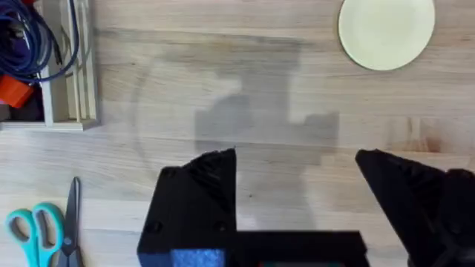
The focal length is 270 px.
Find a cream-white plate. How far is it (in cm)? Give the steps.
Position in the image: (384, 26)
Edge pixels: (339, 35), (431, 35)
Size in pixels = 431 - 339 = 92 px
Real size: about 11.2 cm
Distance from the camera = focal length * real size / size in pixels = 270 * 11.2 / 92 = 32.9 cm
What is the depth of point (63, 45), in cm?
33.2
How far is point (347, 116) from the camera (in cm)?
35.8
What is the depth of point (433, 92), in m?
0.351
